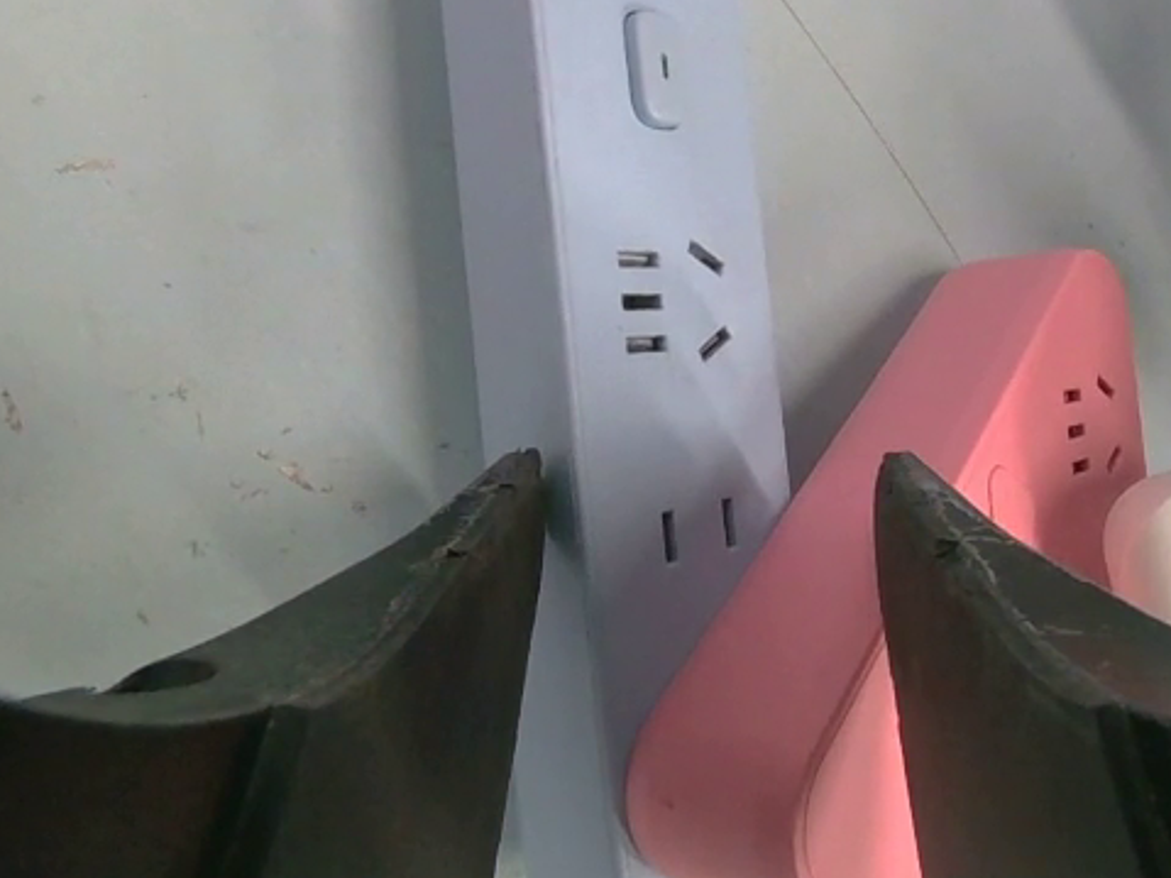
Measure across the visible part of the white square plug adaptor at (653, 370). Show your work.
Physical size ≈ 4.7 cm
Edge pixels: (479, 387), (774, 359)
Size in the image = √((774 - 479)² + (387 - 359)²) = 296 px
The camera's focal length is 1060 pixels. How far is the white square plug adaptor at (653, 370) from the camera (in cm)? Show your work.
Depth = focal length × physical size / size in the image = 1060 × 4.7 / 296 = 16.8 cm
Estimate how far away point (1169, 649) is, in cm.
8.1
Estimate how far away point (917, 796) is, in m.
0.119
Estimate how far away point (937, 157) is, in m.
0.226
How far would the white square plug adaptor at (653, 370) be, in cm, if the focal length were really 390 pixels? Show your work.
Depth = focal length × physical size / size in the image = 390 × 4.7 / 296 = 6.2 cm
